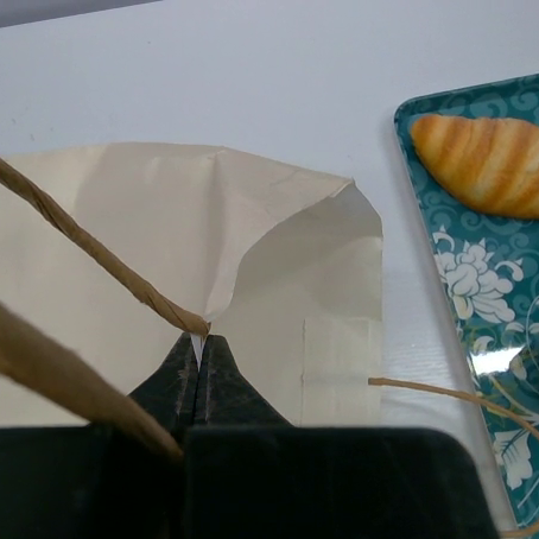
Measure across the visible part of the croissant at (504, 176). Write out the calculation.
True span ~ 6.8 cm
Opposite edges: (502, 215), (507, 119)
Span in the image = sqrt((507 - 502)**2 + (215 - 119)**2) = 96 px
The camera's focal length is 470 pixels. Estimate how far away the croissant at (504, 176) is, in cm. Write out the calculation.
Depth = focal length * true span / span in the image = 470 * 6.8 / 96 = 33.3 cm
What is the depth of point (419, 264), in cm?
35.4
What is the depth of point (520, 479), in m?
0.305
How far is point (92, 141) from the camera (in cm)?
41.6
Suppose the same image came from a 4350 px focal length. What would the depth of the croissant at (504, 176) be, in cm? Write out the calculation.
Depth = focal length * true span / span in the image = 4350 * 6.8 / 96 = 308.1 cm
